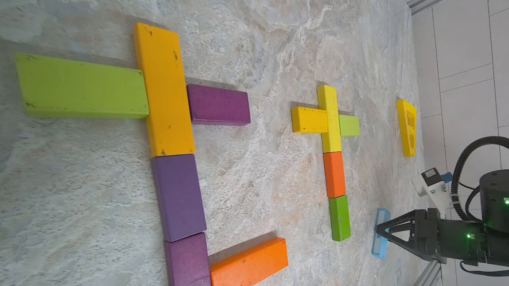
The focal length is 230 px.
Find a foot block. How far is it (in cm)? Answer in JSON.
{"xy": [248, 267], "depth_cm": 21.3}
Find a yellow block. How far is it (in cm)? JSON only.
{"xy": [156, 41], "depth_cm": 16.7}
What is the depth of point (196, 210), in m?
0.181
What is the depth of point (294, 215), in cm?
27.8
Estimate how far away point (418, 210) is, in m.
0.400
